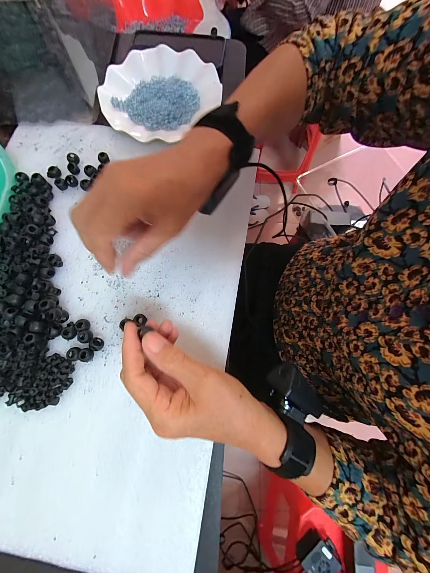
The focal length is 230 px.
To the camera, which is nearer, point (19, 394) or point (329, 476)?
point (329, 476)

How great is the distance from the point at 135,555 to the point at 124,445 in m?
0.10

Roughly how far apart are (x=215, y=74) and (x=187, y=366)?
44.6 centimetres

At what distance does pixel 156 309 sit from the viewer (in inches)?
11.05

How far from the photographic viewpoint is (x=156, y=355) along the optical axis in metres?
0.19

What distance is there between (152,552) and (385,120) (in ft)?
1.62

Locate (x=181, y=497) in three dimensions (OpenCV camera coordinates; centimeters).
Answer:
(-3.5, 21.6, 23.3)

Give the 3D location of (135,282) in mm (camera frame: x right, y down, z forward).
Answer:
(-100, -5, 289)

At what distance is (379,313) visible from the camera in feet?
0.80

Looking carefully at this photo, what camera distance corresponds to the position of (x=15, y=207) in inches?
11.96

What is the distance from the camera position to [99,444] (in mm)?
246

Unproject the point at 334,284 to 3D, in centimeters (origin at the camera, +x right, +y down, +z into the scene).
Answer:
(15.7, -0.3, 29.9)

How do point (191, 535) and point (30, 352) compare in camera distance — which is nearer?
point (191, 535)

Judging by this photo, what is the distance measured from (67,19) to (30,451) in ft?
2.12

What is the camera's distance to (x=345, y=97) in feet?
0.79

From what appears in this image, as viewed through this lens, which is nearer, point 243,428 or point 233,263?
point 243,428

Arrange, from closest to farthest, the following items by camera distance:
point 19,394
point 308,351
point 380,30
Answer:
point 380,30 < point 19,394 < point 308,351

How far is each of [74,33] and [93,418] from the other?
57.5 centimetres

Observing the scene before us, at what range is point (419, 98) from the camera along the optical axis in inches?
7.99

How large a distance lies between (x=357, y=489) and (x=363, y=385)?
0.321ft

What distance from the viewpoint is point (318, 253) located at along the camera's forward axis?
407 mm

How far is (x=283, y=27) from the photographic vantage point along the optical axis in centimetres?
64.4

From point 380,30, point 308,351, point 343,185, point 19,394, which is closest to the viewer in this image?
point 380,30
